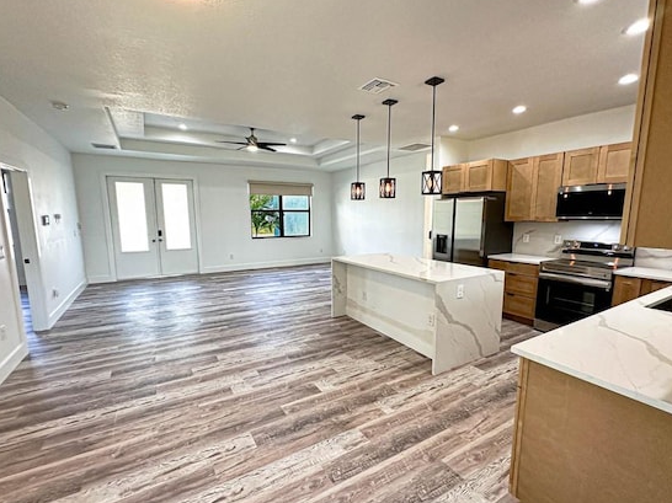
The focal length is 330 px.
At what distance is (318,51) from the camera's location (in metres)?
2.56

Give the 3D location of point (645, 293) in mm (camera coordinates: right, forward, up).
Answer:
(3088, 3181, -420)

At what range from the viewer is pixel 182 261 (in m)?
7.78

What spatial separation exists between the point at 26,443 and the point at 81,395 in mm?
575

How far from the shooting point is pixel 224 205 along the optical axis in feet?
26.5

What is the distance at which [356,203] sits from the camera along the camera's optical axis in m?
8.50

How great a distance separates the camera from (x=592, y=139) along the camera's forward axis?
4.09 metres

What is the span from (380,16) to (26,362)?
14.7 ft

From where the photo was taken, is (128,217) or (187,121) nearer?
(187,121)

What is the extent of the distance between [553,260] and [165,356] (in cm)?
473

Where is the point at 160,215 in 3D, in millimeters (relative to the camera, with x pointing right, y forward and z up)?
(-3954, 7490, 795)

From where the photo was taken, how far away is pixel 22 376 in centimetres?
305

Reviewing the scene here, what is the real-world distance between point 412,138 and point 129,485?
17.4 ft

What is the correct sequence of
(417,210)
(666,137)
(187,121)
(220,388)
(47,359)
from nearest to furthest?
(666,137) → (220,388) → (47,359) → (187,121) → (417,210)

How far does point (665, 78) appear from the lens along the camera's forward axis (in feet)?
3.22

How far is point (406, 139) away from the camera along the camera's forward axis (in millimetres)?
5405

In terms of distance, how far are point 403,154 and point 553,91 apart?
3.47m

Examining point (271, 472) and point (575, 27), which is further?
point (575, 27)

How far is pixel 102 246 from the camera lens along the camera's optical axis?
7001 millimetres

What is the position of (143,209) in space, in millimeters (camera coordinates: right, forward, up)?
(-4245, 7331, 913)

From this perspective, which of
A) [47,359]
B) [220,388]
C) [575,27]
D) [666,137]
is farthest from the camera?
[47,359]

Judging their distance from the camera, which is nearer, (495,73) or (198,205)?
(495,73)

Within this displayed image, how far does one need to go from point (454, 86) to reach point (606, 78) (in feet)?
4.45
